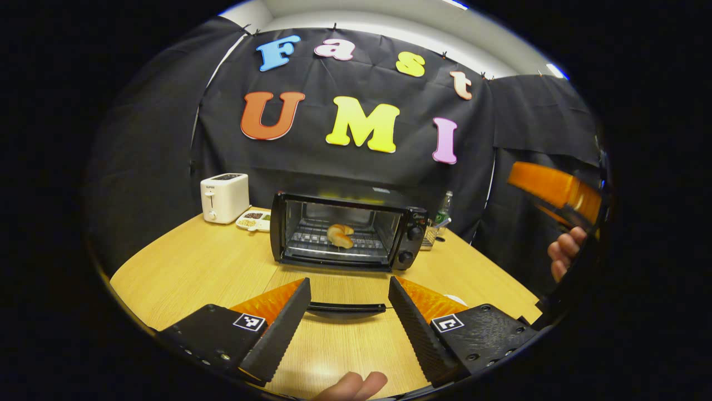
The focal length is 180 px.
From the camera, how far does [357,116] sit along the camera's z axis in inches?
28.23

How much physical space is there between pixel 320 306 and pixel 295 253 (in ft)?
0.55

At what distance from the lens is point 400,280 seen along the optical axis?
5.26 inches

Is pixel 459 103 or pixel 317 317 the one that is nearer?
pixel 317 317

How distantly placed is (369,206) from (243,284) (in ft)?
1.00

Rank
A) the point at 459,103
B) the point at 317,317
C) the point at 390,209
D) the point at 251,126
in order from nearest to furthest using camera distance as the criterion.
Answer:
1. the point at 317,317
2. the point at 390,209
3. the point at 251,126
4. the point at 459,103

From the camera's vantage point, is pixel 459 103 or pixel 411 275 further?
pixel 459 103

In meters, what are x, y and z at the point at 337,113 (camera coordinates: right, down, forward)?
(-0.066, -0.459, 0.700)

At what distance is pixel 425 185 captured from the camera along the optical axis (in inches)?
33.07

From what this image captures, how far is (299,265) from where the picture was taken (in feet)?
1.22

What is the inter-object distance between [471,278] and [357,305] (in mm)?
357

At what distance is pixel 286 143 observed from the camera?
2.289 feet

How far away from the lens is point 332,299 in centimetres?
28.5

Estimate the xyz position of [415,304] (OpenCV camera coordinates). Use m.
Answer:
(0.041, 0.074, 0.094)

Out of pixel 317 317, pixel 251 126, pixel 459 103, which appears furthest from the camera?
pixel 459 103

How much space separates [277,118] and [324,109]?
21.6cm

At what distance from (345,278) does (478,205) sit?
925 mm

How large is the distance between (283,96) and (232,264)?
0.79 meters

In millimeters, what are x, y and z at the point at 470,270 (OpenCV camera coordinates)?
(351, 225, 411)

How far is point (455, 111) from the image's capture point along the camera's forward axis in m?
0.76

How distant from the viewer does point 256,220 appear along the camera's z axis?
528mm

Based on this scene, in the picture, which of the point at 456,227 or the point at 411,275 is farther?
the point at 456,227

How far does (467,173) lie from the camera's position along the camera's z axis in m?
0.85
